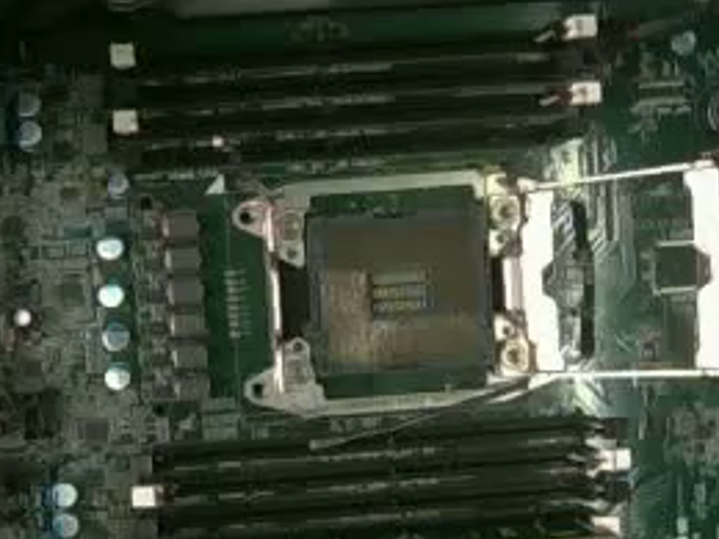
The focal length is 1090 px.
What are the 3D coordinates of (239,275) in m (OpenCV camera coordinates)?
(-0.039, 0.002, 0.351)

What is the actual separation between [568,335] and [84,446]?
0.159 metres

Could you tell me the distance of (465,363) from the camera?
36.1 cm

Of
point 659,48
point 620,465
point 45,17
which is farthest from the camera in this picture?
point 659,48

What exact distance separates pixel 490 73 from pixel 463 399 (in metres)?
0.106

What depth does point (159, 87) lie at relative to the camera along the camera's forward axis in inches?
13.65

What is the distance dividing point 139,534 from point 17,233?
0.342 feet

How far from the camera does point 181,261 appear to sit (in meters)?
0.343

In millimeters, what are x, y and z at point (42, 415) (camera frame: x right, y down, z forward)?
(-102, 47, 338)

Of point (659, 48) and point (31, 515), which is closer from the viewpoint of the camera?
point (31, 515)

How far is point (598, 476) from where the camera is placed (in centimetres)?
36.2

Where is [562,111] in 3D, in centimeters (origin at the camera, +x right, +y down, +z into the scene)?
(6.4, -5.0, 36.7)

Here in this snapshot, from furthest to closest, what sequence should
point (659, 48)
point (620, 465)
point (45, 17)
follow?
point (659, 48), point (620, 465), point (45, 17)

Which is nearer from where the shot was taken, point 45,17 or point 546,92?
point 45,17

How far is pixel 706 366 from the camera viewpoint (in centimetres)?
33.0

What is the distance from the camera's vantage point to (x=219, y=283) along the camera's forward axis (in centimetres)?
35.0

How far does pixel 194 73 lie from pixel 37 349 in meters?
0.102

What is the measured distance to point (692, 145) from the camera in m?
0.378

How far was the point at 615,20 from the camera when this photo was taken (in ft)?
1.209

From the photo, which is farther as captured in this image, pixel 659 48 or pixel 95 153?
pixel 659 48

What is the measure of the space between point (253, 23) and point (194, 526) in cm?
16.2

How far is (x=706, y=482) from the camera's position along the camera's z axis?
1.234ft

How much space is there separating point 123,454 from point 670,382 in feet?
0.596
